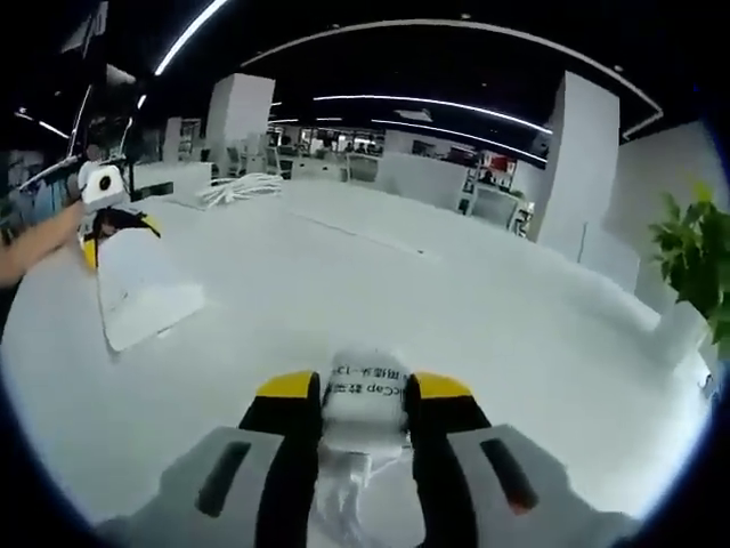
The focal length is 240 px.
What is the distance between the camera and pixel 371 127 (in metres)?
4.325

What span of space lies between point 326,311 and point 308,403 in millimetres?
121

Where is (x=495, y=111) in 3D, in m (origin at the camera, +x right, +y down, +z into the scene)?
(2.317, -2.832, 3.094)

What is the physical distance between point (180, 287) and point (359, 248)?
236 millimetres

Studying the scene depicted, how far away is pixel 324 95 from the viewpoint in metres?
4.110

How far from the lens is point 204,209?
0.401 m

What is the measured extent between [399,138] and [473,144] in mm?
1499

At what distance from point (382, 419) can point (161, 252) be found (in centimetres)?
31.7

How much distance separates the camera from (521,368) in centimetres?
16.4

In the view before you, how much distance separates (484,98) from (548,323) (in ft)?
14.390

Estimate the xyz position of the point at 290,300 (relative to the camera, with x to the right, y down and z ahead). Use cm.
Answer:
(-6.5, 2.6, 20.1)

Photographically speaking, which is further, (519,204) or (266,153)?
(266,153)

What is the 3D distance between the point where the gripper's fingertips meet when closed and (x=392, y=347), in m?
0.046

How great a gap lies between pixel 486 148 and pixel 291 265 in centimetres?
488.9

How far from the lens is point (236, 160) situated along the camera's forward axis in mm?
3883

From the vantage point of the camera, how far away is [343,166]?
2758mm

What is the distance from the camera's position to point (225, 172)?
384.0 centimetres

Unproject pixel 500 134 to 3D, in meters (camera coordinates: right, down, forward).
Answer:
(2.581, -2.613, 3.508)

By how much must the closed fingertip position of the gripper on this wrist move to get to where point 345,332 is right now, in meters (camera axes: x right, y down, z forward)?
(-0.026, -0.008, 0.052)

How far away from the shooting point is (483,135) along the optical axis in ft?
12.063

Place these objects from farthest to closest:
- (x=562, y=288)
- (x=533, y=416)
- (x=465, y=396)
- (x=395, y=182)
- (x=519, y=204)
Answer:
(x=519, y=204)
(x=395, y=182)
(x=562, y=288)
(x=533, y=416)
(x=465, y=396)

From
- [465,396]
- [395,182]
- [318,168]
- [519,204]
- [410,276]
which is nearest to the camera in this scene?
[465,396]

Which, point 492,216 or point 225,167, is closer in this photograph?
point 492,216

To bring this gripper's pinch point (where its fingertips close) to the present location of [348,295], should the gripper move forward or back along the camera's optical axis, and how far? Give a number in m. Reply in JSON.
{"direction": "forward", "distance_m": 0.099}

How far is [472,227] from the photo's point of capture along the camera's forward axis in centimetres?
64.4

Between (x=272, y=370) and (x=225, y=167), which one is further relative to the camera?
(x=225, y=167)

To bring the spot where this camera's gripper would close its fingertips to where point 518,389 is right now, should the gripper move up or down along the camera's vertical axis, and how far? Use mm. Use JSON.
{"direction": "down", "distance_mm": 37}
